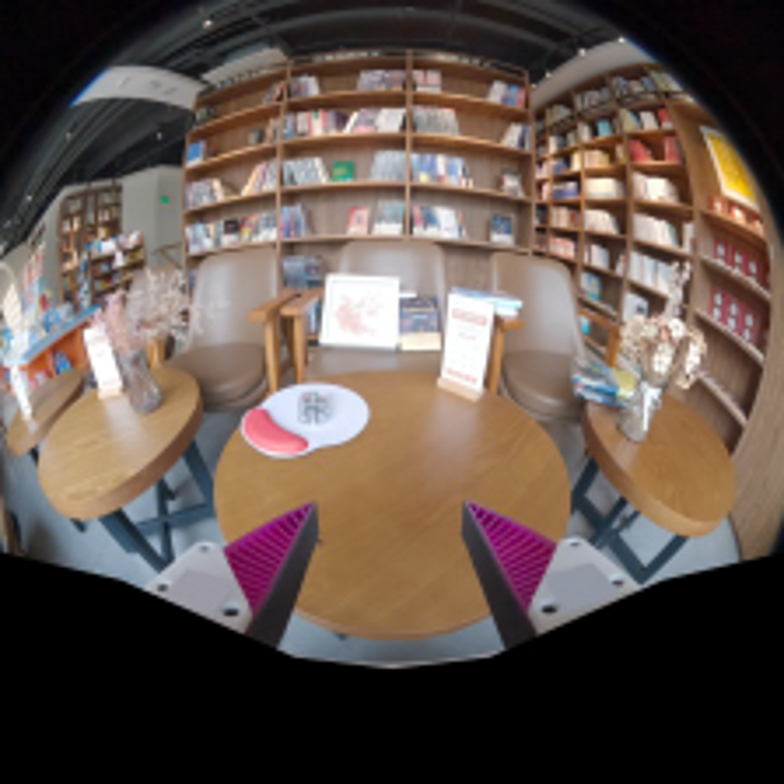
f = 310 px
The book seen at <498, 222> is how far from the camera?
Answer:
around 74.3 in
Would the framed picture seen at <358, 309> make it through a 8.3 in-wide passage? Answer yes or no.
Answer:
no
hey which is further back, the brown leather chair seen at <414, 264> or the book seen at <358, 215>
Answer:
the book
